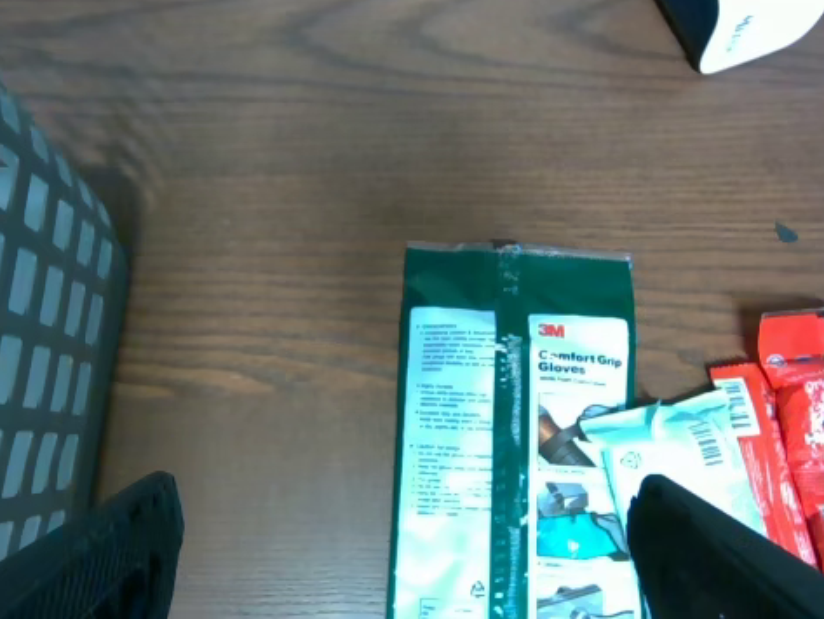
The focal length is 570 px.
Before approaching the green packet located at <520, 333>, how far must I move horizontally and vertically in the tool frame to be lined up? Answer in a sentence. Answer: It's 0.069 meters to the right and 0.088 meters down in the gripper's frame.
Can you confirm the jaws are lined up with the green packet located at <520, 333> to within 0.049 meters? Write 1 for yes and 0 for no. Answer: 0
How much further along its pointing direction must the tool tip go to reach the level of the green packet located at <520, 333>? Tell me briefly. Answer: 0.218 meters ahead.
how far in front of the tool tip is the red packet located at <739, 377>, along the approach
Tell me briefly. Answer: Close to 0.199 meters.
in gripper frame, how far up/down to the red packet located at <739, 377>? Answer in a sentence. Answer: The gripper's vertical error to the red packet located at <739, 377>, expressed in its own frame, is 0.105 meters down.
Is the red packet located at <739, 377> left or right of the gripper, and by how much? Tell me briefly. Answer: Should be 0.192 meters to the right.
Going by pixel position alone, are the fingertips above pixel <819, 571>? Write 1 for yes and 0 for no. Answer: 1.
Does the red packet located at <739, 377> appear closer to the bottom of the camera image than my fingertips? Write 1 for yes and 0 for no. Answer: 0.
